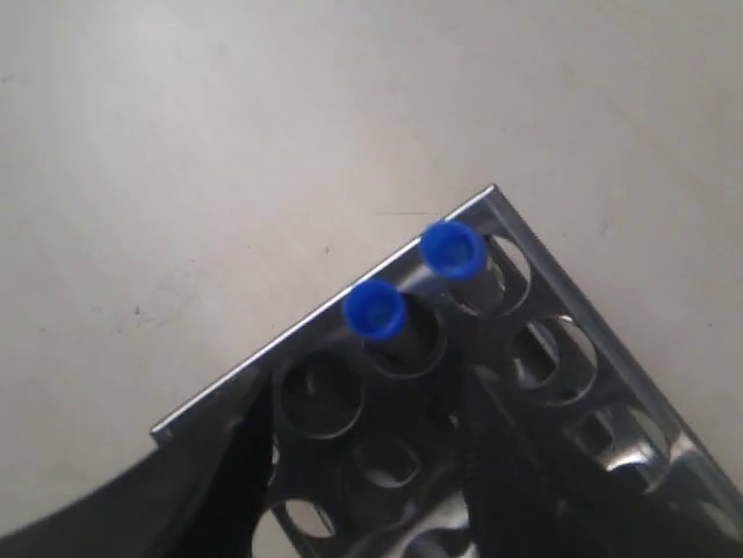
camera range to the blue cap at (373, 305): 0.12 metres.
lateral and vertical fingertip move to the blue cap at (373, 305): Right 0.00 metres, up 0.02 metres.
